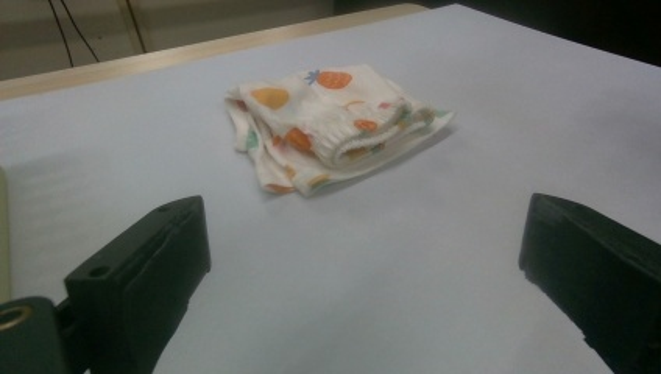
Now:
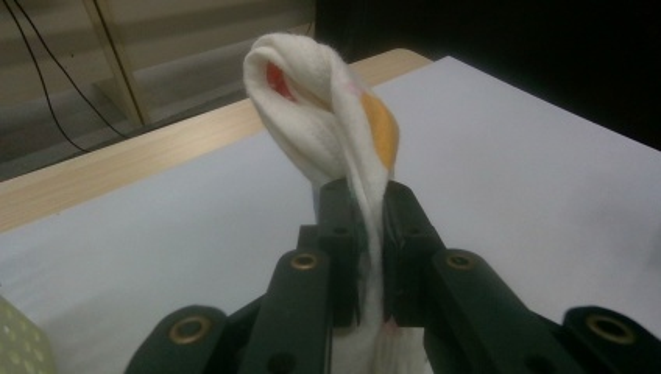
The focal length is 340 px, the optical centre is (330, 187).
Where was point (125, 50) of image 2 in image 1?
[149, 36]
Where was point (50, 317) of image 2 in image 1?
[14, 163]
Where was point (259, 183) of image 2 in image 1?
[243, 82]
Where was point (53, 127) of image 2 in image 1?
hidden
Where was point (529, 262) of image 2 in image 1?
[523, 151]
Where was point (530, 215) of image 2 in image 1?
[529, 117]
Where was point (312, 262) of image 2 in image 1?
on the gripper
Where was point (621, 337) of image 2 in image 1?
on the gripper
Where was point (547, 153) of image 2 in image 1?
[554, 74]
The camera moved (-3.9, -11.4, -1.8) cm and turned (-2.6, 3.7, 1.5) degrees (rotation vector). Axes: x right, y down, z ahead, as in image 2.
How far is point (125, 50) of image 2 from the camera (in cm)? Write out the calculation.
Match in image 1: (149, 36)
Lens distortion: small
Without the rotation = (149, 36) rotated by (2.6, -3.7, -1.5) degrees = (111, 16)
Shift in y = 16 - 50 = -34 px
Pixels from centre = 16 - 187 = -171 px
Depth = (focal length * move down - pixels from centre * move ahead) / shift = (340 * (-11.4) - (-171) * (-1.8)) / (-34) = (-3876 - 307.8) / (-34) = -4183.8 / (-34) = 123.1 cm
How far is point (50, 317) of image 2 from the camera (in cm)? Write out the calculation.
Match in image 1: (14, 163)
Lens distortion: small
Without the rotation = (14, 163) rotated by (2.6, -3.7, -1.5) degrees = (-32, 154)
Shift in y = 154 - 317 = -163 px
Pixels from centre = 154 - 187 = -33 px
Depth = (focal length * move down - pixels from centre * move ahead) / shift = (340 * (-11.4) - (-33) * (-1.8)) / (-163) = (-3876 - 59.4) / (-163) = -3935.4 / (-163) = 24.1 cm
